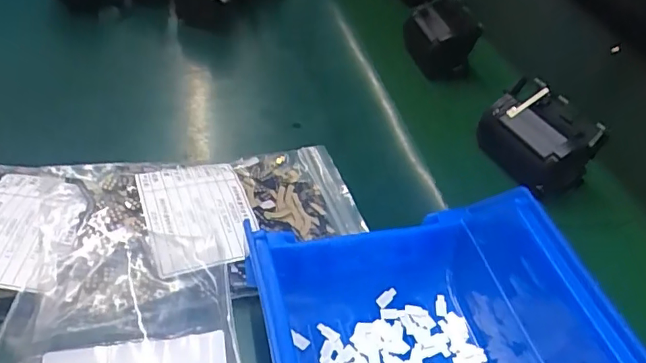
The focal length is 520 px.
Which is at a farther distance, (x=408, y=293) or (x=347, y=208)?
(x=347, y=208)

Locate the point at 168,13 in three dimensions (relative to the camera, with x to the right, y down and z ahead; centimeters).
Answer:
(-13.1, -14.3, 43.8)

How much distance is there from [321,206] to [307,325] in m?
0.080

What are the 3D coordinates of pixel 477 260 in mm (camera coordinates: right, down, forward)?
(72, 37, 241)

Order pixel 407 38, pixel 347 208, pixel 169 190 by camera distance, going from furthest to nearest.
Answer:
1. pixel 407 38
2. pixel 347 208
3. pixel 169 190

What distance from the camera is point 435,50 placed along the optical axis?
42.2cm

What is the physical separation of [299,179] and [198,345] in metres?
0.113

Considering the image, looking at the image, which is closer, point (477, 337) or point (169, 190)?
point (477, 337)

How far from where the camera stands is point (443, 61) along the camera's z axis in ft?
1.387

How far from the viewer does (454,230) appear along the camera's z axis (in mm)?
232

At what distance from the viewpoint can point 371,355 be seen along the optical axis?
0.217 m

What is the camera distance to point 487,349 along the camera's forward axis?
0.729 ft

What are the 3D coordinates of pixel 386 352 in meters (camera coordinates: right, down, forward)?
(0.027, 0.072, 0.219)

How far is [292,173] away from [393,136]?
0.241 feet

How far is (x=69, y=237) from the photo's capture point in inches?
9.35

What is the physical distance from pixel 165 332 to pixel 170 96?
0.185m

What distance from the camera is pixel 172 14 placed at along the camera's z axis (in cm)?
43.6

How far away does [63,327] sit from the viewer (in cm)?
20.6

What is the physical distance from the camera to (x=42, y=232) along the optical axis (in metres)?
0.239

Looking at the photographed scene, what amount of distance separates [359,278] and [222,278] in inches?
2.40

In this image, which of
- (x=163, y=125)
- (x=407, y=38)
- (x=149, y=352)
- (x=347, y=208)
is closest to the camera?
(x=149, y=352)

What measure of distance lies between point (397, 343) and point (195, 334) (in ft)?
0.283
